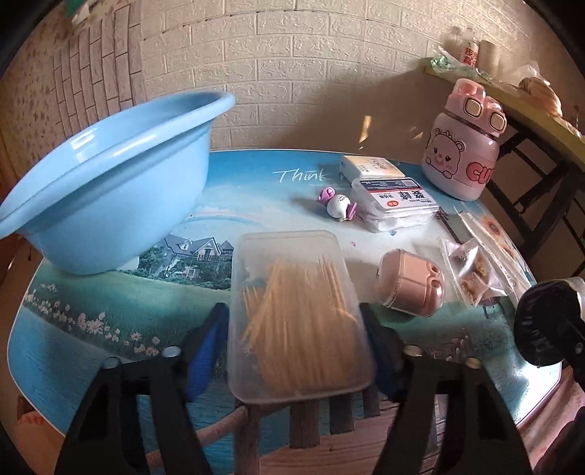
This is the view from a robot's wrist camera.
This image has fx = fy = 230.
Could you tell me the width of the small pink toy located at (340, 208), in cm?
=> It's about 2.3 cm across.
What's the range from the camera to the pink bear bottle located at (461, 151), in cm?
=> Its depth is about 20.2 cm.
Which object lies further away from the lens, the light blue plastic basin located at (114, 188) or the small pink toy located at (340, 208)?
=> The small pink toy is the more distant one.
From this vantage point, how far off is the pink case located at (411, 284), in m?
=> It's 0.126 m away.
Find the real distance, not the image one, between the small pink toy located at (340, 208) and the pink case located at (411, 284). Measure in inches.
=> That's roughly 3.8 in.
